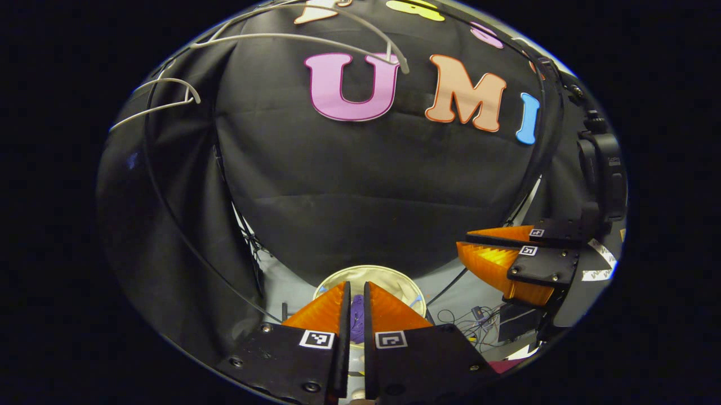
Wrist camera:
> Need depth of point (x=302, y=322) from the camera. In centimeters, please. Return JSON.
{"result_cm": 9}
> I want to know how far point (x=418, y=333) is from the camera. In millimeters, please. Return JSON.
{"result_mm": 71}
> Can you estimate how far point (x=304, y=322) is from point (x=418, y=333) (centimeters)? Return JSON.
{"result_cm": 7}
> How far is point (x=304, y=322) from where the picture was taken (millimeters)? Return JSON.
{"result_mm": 88}
